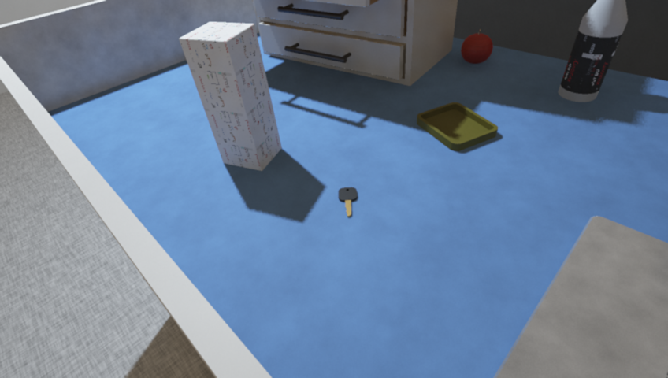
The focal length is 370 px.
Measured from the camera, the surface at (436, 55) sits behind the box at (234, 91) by 30.6 centimeters.
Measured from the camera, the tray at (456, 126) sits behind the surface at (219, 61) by 14.6 centimeters.
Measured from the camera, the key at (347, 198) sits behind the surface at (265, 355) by 15.1 centimeters.
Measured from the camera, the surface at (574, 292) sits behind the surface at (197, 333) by 14.5 centimeters.
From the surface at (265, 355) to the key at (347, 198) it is 22.6 centimeters.
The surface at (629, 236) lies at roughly 40.2 centimeters from the camera.
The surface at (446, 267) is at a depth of 40.8 centimeters.
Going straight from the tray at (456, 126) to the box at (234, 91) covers 35.7 centimeters.
